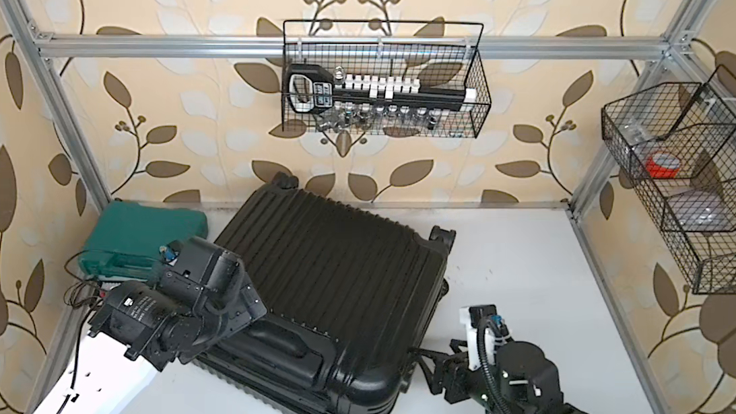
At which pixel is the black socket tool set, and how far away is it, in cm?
(335, 101), 88.6 cm
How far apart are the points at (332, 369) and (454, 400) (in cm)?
18.2
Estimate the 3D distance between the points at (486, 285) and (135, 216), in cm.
82.1
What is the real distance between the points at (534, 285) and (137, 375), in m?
0.911
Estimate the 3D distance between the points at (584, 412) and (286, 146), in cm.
79.3
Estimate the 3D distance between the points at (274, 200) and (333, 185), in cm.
32.8
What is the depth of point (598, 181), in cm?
119.9
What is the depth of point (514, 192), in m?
1.243
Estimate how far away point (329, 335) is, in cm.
76.6
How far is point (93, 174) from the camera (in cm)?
117.9
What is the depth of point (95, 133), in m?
1.112
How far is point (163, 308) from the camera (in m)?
0.473
